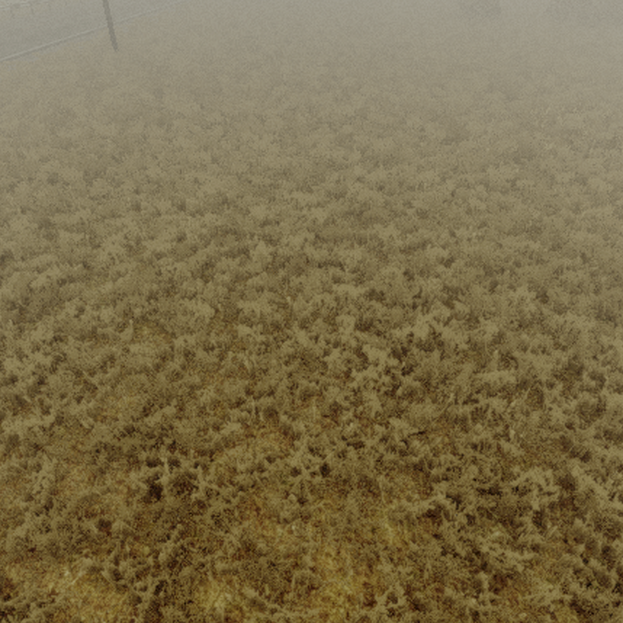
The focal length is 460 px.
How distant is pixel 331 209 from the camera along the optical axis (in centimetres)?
1175

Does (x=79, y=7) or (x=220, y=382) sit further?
(x=79, y=7)

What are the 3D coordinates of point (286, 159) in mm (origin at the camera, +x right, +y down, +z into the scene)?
(-762, -4669, 14181)

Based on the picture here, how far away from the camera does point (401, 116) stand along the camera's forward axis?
57.1 ft

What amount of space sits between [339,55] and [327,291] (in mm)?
19063

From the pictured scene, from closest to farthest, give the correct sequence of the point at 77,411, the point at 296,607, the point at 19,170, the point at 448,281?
the point at 296,607 < the point at 77,411 < the point at 448,281 < the point at 19,170

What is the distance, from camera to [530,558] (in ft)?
17.6

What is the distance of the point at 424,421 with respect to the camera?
7.19 meters

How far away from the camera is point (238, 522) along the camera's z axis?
5.93 m

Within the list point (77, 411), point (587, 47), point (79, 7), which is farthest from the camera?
point (79, 7)

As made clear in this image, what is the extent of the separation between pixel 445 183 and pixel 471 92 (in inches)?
386

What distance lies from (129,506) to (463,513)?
4.24 metres

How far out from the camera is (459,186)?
13222 millimetres

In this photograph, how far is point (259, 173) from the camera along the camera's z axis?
1318 centimetres

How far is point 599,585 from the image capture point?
560 centimetres

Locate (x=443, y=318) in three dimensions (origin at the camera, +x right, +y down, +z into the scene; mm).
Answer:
(2519, 138, 8914)

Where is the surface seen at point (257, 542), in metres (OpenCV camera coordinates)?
(-0.68, 2.89, 5.83)

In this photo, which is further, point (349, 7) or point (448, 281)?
point (349, 7)

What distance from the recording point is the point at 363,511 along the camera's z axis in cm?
623

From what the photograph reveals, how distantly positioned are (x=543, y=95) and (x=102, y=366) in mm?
20581

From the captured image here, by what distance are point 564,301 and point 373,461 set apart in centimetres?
534

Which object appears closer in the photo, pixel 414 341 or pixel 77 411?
pixel 77 411
